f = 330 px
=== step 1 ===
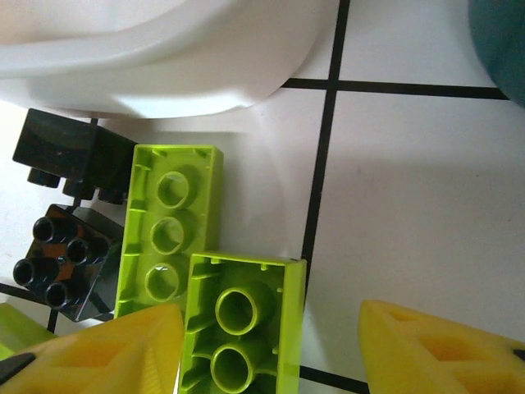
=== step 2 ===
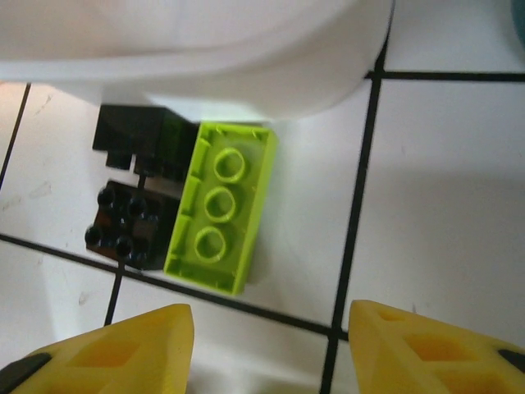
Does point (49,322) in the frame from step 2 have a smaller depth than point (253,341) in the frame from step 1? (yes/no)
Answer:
No.
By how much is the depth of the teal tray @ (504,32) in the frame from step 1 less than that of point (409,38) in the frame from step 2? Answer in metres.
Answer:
0.040 metres.
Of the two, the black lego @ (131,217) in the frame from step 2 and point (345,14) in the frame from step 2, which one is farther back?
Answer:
The black lego @ (131,217) in the frame from step 2.
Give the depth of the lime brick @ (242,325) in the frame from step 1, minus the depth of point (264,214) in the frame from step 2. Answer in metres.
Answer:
-0.036 metres.
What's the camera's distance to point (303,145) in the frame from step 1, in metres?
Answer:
0.116 metres.
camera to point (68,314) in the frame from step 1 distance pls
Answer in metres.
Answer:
0.113 metres.
